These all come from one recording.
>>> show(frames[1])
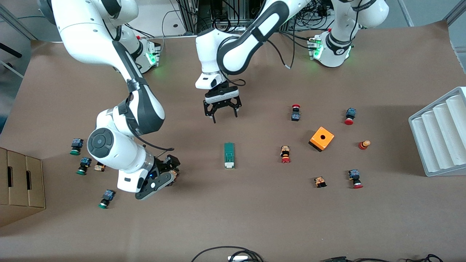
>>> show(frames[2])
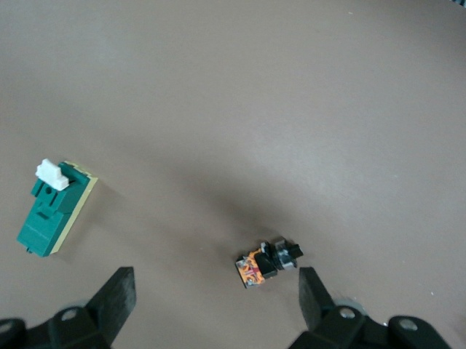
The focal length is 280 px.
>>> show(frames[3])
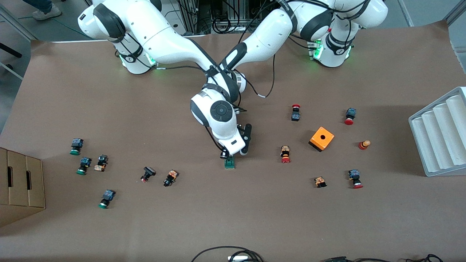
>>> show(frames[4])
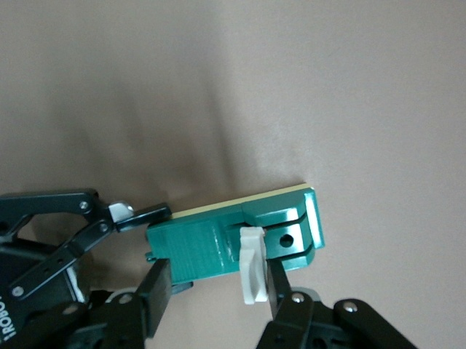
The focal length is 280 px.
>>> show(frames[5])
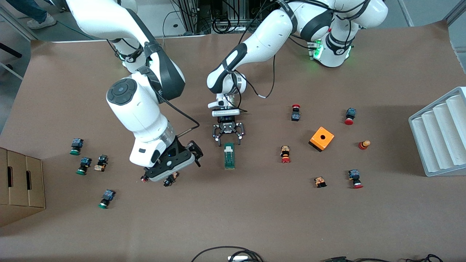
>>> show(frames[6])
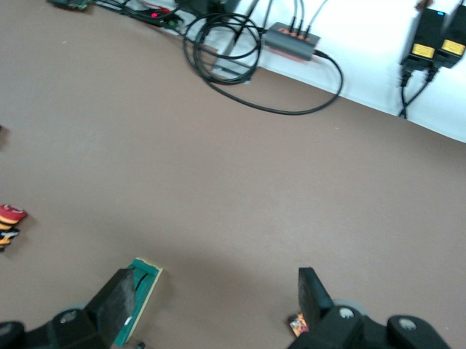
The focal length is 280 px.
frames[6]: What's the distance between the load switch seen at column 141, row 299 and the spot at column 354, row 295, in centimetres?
32.5 cm.

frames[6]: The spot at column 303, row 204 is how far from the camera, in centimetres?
46.6 cm.

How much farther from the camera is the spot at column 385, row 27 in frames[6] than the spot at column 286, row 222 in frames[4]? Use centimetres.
35.3 cm.

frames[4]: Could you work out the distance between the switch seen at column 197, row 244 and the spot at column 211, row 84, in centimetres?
11.5 cm.

